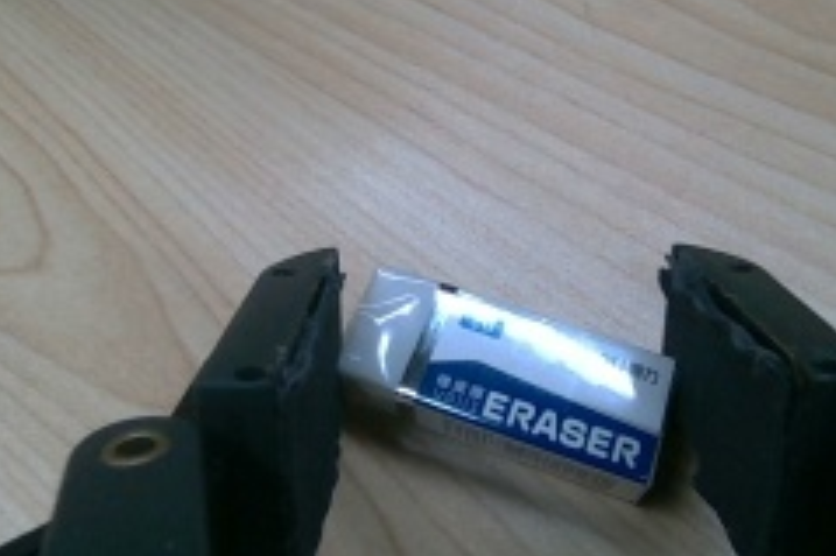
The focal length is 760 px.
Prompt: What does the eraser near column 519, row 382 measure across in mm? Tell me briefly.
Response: Around 15 millimetres across.

